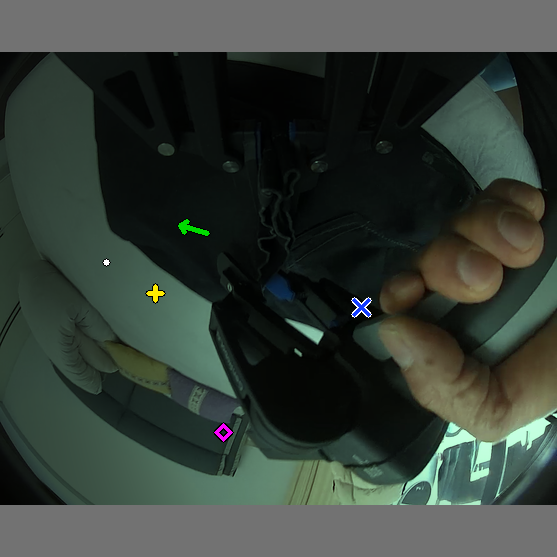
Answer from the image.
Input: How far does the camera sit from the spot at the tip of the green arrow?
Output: 15.6 cm
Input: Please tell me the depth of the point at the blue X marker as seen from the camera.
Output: 11.8 cm
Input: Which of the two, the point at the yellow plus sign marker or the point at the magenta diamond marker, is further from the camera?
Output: the point at the magenta diamond marker
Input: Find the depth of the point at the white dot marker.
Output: 34.3 cm
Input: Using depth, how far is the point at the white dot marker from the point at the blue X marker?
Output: 46.7 cm
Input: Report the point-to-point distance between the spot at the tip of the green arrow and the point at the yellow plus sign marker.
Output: 25.9 cm
